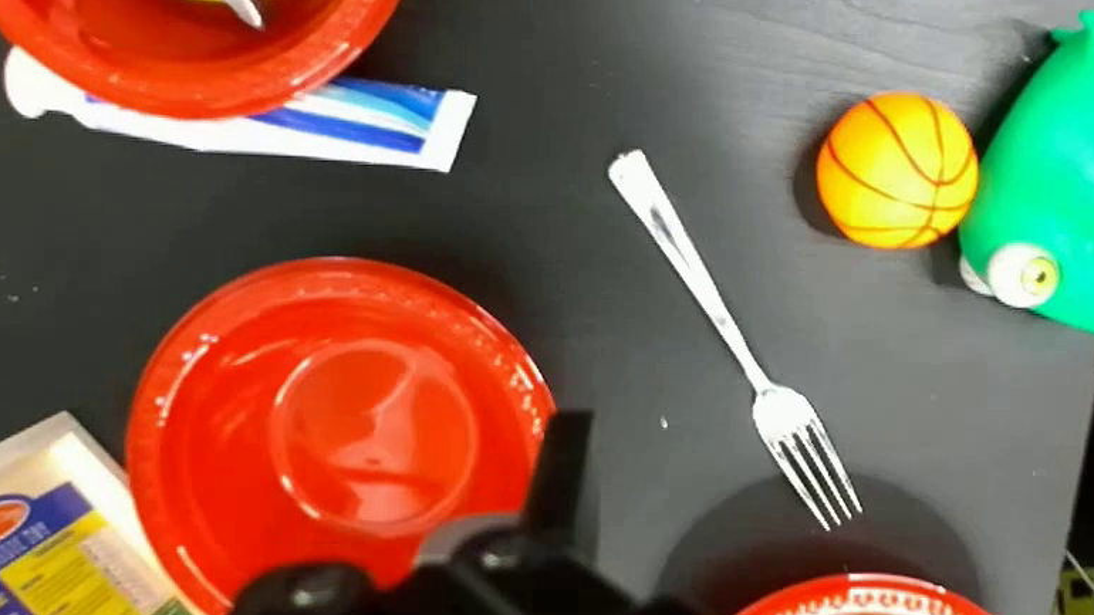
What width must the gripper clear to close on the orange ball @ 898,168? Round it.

6 centimetres

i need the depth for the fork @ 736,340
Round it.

47 centimetres

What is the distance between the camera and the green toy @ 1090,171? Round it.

40 centimetres

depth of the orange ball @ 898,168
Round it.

40 centimetres

